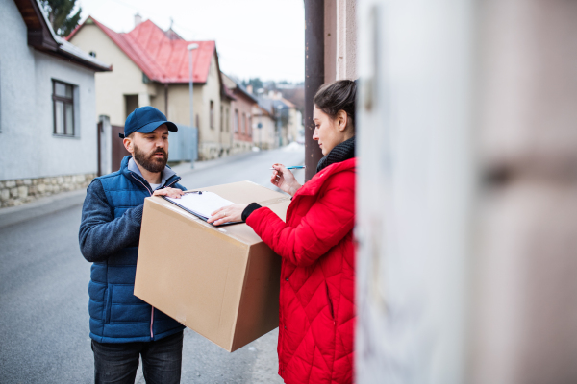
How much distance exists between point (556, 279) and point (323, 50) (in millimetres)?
2763

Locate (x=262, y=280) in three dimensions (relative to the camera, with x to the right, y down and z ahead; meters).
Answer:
(-0.10, 0.33, 1.46)

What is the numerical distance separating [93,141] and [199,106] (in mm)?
11389

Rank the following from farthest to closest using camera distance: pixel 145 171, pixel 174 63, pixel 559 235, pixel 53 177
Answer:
pixel 174 63 > pixel 53 177 > pixel 145 171 > pixel 559 235

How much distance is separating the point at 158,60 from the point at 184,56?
158cm

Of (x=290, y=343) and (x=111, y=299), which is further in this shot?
(x=111, y=299)

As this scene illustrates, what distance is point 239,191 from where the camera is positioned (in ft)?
6.34

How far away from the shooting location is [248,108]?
3888 centimetres

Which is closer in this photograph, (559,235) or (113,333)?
(559,235)

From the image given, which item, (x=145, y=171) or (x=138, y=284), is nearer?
(x=138, y=284)

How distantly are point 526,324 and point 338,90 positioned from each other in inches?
47.8

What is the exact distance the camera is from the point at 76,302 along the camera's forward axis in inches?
166

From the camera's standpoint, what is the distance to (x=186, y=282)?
1481 mm

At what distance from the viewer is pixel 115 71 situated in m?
21.1

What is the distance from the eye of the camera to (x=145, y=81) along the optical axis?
21.4m

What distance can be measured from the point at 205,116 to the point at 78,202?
15.1 meters

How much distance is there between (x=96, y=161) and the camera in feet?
43.6

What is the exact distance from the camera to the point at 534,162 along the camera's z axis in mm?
317

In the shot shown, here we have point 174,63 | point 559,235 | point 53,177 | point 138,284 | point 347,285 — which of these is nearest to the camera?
point 559,235

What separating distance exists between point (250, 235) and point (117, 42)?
2291 centimetres

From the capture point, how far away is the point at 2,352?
129 inches

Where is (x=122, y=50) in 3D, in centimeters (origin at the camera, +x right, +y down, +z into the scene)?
(-873, -747, 2092)

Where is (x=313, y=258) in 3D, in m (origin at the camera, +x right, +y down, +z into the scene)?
(0.08, 0.22, 1.31)
